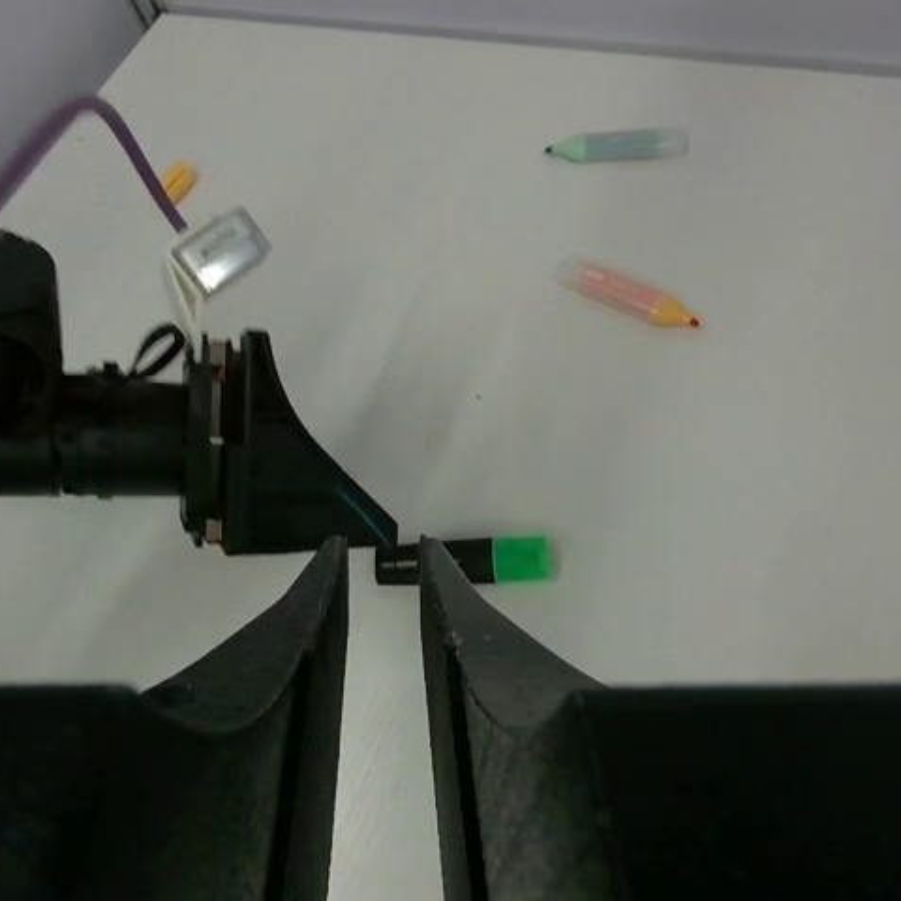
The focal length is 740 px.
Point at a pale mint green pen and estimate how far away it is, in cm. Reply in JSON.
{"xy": [648, 141], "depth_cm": 56.6}
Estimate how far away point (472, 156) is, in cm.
60.8
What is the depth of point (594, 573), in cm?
43.2
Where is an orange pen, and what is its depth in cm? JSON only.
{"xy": [590, 280], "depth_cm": 51.5}
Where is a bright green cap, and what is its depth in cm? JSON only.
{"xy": [519, 558], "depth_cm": 43.2}
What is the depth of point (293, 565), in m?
0.479
